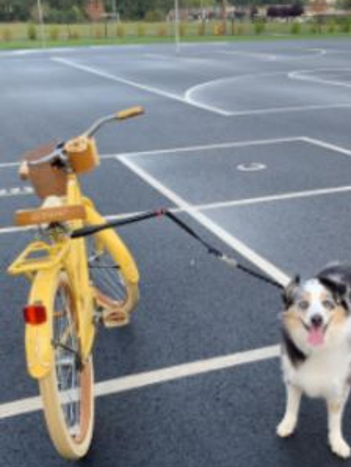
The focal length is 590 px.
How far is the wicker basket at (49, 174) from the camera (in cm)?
399.4
